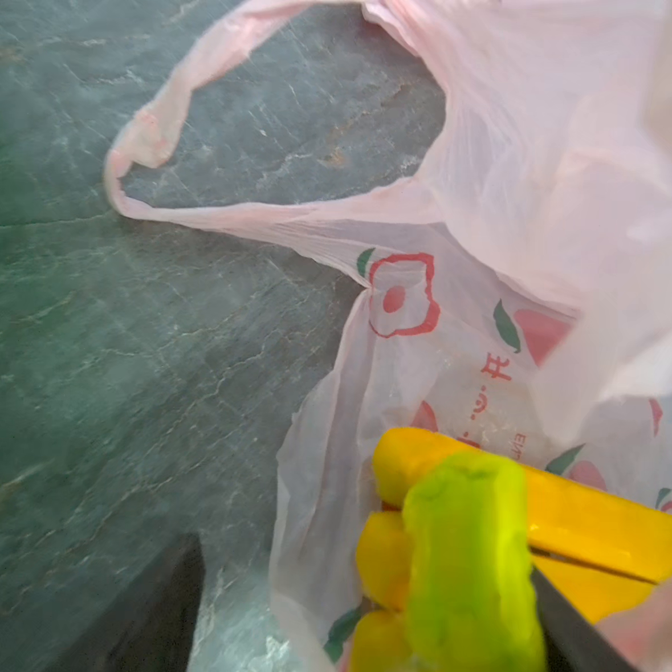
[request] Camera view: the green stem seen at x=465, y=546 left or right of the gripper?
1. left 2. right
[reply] 2
